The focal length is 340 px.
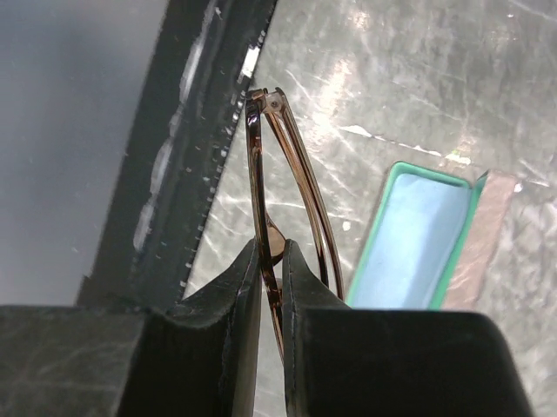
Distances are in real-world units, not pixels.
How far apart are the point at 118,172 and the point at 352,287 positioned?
27.7 cm

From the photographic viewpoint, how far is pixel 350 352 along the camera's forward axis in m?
0.03

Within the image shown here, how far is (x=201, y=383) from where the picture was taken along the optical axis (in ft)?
0.18

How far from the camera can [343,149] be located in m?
0.32

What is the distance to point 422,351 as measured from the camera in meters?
0.03

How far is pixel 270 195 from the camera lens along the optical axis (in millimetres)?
333

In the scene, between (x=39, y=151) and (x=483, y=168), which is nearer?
(x=483, y=168)

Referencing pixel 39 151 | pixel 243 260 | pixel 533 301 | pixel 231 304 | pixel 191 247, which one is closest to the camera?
pixel 231 304

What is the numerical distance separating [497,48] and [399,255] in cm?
19.2

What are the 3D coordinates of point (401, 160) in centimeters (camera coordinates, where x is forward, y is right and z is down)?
(30.1, 10.3, -4.1)

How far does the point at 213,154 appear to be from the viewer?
349mm

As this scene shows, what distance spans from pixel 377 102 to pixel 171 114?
8.19 inches

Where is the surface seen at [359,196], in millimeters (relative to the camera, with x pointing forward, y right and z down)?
(310, 68, -9)

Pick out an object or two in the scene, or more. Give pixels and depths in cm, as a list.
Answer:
- light blue cloth (410, 242): 29.8 cm
- open case (419, 170): 29.5 cm

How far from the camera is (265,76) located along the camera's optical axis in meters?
0.34

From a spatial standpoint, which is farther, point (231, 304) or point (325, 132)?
point (325, 132)

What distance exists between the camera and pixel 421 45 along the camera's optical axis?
0.30 m

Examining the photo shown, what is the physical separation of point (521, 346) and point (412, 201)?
144mm
